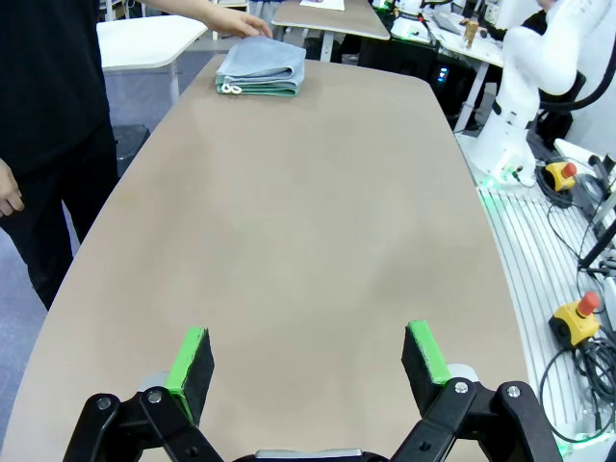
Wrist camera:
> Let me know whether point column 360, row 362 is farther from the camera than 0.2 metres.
Yes
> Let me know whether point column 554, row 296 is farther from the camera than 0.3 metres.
Yes
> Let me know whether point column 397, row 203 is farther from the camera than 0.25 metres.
Yes
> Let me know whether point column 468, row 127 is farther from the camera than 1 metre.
Yes
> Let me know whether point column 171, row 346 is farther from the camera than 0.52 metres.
No
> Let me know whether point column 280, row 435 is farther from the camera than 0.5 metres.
No
